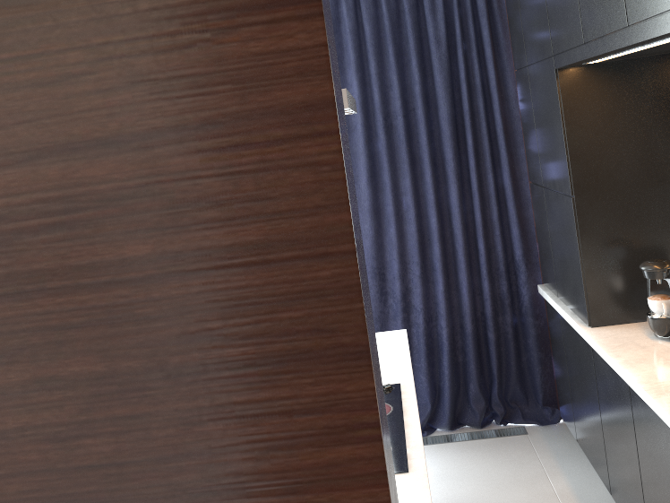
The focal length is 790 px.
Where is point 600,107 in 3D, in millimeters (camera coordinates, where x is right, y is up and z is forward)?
(1116, 605, 3299)

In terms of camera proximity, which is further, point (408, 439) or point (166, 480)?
point (408, 439)

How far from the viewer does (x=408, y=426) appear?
265cm

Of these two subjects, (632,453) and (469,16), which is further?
(469,16)

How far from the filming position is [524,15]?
146 inches

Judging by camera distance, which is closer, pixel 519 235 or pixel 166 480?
pixel 166 480

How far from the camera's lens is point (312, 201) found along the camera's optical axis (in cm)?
44

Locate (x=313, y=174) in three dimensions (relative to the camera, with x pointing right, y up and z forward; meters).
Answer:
(-0.01, 0.04, 0.44)

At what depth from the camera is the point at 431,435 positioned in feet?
14.9

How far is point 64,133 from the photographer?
0.45 m

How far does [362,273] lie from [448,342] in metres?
4.05

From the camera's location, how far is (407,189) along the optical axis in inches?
172

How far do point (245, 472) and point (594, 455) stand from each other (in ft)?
11.8

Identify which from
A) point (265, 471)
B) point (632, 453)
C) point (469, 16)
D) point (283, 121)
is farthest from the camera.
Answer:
point (469, 16)

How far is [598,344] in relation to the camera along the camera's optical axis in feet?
10.5

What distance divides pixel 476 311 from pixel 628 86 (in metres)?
1.66

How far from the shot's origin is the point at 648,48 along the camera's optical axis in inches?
106

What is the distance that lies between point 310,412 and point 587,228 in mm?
3119

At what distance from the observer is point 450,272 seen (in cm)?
450

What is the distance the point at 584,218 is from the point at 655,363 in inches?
28.0

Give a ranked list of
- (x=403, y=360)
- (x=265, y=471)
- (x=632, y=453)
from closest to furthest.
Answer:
(x=265, y=471)
(x=632, y=453)
(x=403, y=360)

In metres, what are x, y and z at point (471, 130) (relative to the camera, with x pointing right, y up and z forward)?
(0.74, 0.66, 4.28)

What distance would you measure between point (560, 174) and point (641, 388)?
1.13 m
